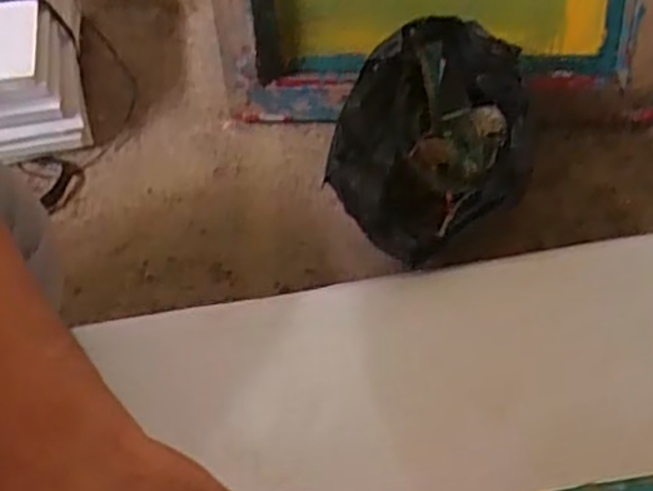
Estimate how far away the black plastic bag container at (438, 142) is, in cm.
57.2
